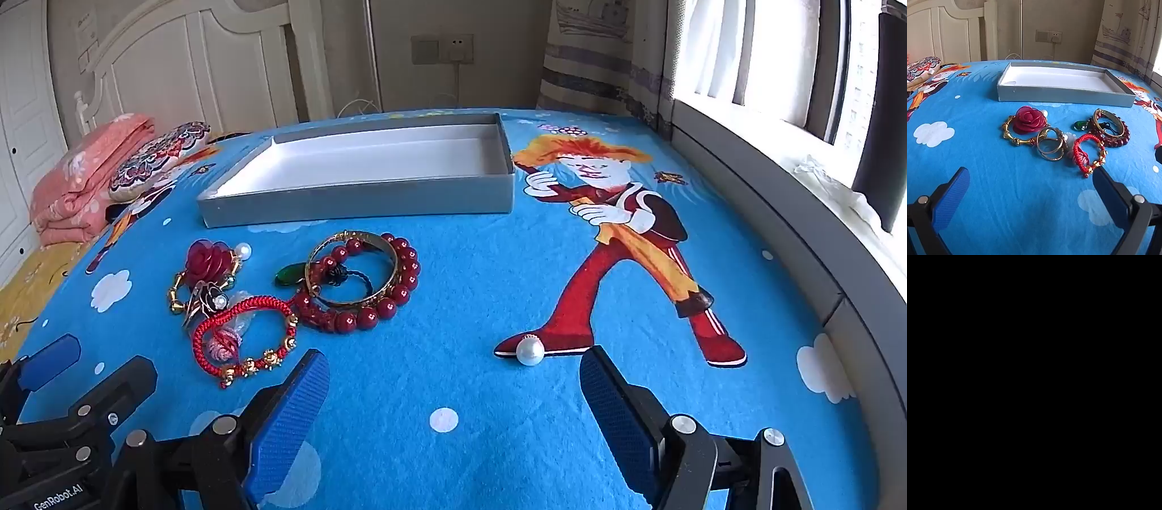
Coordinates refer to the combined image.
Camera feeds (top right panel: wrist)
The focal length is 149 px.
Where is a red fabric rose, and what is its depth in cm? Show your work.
Location: (1029, 118)
Endpoints: (1026, 105), (1031, 132)
Apparent size = √((1031 − 1026)² + (132 − 105)²) = 27 px
Real size ≈ 4.0 cm
Distance from the camera = focal length × real size ÷ apparent size = 149 × 4.0 ÷ 27 = 22.1 cm
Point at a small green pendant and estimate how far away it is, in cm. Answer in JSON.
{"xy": [1079, 125], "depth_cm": 22.1}
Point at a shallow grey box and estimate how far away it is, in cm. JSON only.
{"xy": [1065, 94], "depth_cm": 26.6}
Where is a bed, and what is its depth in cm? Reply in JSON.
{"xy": [989, 184], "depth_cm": 14.9}
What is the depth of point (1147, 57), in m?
0.41
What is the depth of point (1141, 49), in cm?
45.0
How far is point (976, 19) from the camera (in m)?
0.75
